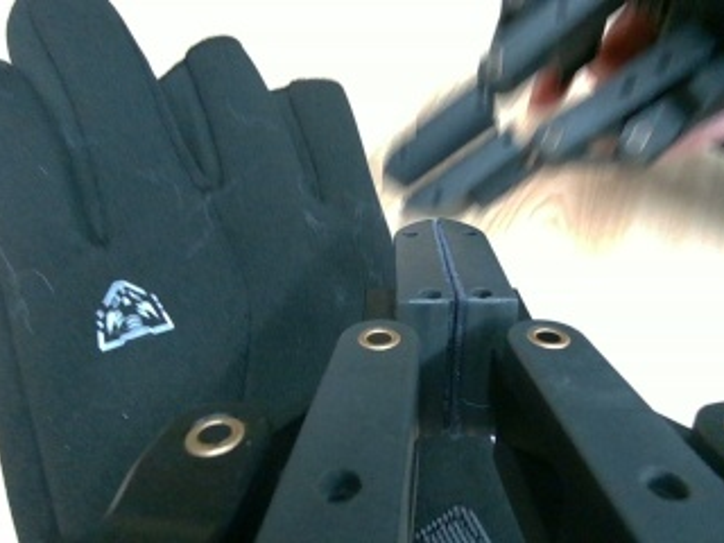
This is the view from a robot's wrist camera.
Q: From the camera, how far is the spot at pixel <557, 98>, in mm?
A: It's 156 millimeters away.
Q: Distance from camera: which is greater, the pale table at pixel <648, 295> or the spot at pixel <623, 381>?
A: That would be the pale table at pixel <648, 295>.
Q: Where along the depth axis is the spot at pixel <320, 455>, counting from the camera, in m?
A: It's 0.055 meters away.
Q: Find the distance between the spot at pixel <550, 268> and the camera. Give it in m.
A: Its depth is about 0.193 meters.
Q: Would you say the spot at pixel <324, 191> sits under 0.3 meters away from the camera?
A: Yes.
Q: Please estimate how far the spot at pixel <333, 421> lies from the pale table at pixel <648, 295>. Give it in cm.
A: Looks like 19.2 centimeters.
